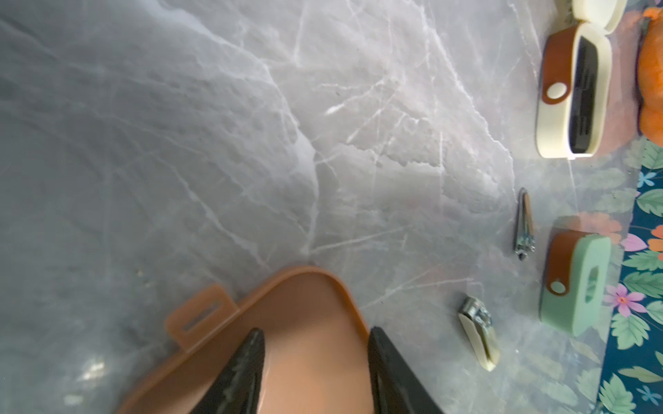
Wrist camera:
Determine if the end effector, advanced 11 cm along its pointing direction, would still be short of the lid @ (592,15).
yes
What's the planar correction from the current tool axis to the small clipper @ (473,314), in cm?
right 11.6 cm and down 5.9 cm
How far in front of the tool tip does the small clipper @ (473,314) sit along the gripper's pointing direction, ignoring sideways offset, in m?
0.061 m
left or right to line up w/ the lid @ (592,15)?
right
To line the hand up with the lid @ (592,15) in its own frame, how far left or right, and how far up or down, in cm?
right 23.8 cm and up 13.8 cm
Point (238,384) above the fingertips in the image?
no
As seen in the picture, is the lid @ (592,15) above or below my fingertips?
above
